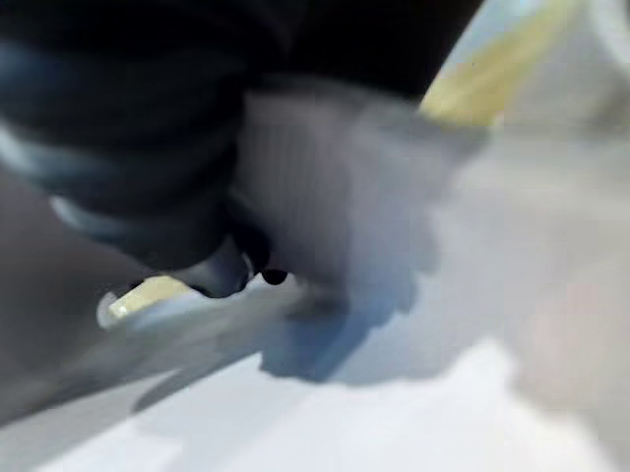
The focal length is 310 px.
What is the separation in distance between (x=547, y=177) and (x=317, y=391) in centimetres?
7.0

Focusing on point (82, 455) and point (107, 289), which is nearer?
point (82, 455)

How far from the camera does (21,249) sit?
0.130 meters

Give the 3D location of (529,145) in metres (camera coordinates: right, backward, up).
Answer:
(0.047, -0.064, 0.022)

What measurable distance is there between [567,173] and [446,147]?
0.92 inches

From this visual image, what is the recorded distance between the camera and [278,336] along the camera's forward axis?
0.106m

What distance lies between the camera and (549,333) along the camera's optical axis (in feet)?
0.212

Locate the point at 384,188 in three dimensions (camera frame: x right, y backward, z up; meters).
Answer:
(0.021, -0.078, 0.016)

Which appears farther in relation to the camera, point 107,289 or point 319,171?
point 107,289

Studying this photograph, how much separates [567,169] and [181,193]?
7.7 centimetres

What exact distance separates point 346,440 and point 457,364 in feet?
0.099

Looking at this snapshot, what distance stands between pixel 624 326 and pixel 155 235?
0.093 meters

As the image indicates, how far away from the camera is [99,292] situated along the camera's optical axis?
0.476ft

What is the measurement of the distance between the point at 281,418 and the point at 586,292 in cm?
7.0

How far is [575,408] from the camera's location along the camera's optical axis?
57mm

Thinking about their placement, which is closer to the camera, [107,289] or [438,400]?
[438,400]

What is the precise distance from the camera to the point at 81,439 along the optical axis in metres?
0.088

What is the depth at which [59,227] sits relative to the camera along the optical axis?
13.2cm

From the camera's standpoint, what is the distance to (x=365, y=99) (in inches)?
2.83

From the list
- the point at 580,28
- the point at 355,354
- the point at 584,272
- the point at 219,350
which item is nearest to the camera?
the point at 584,272

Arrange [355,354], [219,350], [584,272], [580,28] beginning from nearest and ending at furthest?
[584,272] < [355,354] < [219,350] < [580,28]

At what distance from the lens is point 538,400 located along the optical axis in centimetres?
6.1

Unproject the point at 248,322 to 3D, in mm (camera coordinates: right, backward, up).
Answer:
(-21, -125, -29)
